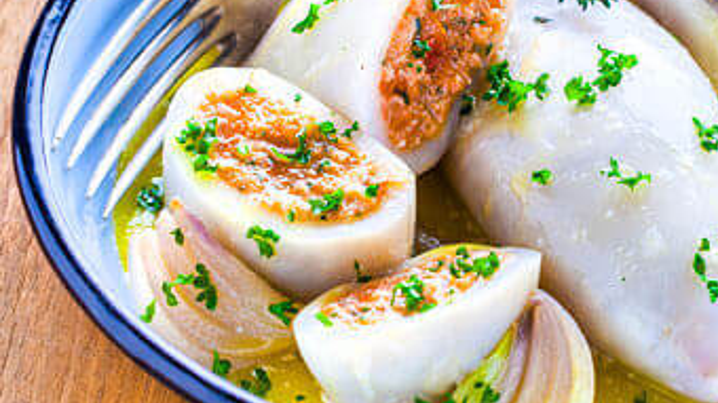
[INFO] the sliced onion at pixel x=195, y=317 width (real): 2.0 cm.
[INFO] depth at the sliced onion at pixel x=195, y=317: 36.8 cm.
